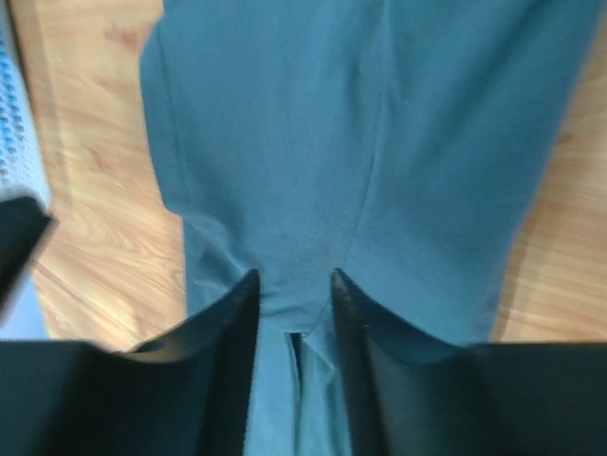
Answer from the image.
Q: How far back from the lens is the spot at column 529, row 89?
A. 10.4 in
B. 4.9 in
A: B
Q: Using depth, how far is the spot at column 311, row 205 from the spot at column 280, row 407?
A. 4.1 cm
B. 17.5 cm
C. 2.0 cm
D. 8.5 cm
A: B
